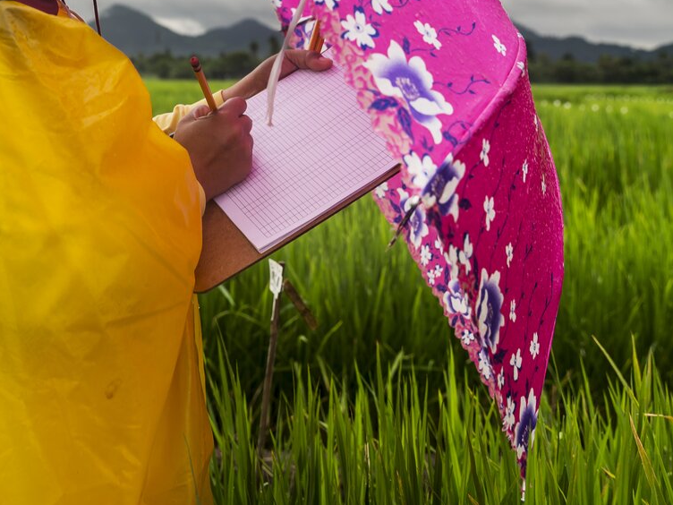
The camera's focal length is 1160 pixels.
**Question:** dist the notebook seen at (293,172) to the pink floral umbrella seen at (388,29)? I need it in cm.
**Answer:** Estimated: 22.7 cm.

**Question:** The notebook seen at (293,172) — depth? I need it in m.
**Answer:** 1.179 m.

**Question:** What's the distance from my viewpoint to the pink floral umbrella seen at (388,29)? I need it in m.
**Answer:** Its depth is about 1.012 m.

